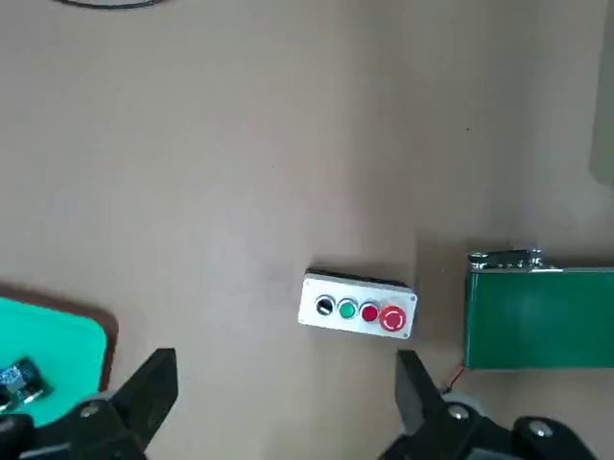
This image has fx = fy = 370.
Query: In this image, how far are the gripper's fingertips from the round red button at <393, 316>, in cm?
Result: It measures 40.4cm.
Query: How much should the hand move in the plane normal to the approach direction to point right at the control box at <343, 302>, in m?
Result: It's 0.053m right and 0.096m down.
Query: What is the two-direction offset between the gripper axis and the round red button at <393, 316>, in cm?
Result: Move 12.4cm right and 11.3cm down.
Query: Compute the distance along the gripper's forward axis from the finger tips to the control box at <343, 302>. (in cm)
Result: 38.0cm from the fingertips.
